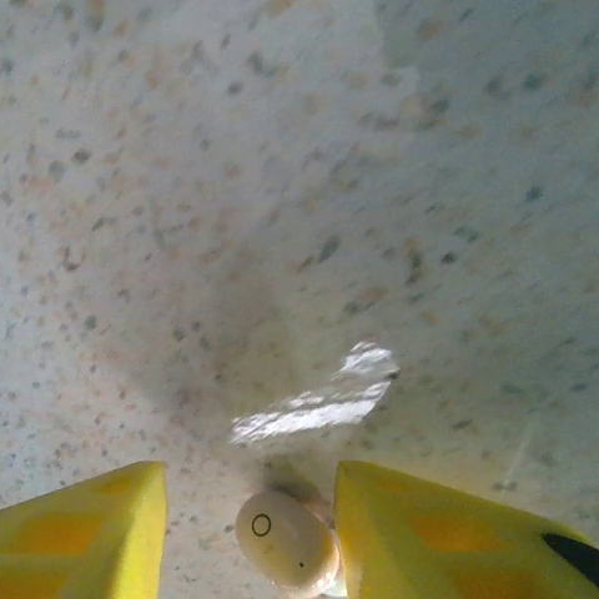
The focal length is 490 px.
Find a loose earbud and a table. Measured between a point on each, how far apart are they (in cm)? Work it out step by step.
Loose earbud: at (285, 539), depth ≈ 9.4 cm
Table: at (216, 187), depth ≈ 7.6 cm
Difference in the image plane ≈ 6.5 cm
Depth difference = 9.4 − 7.6 = 1.8 cm
Straight-line distance = √(difference in the image plane² + depth difference²) = √(6.5² + 1.8²) = 6.7 cm
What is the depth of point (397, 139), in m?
0.063
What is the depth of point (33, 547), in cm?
7.0
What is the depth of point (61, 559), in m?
0.059
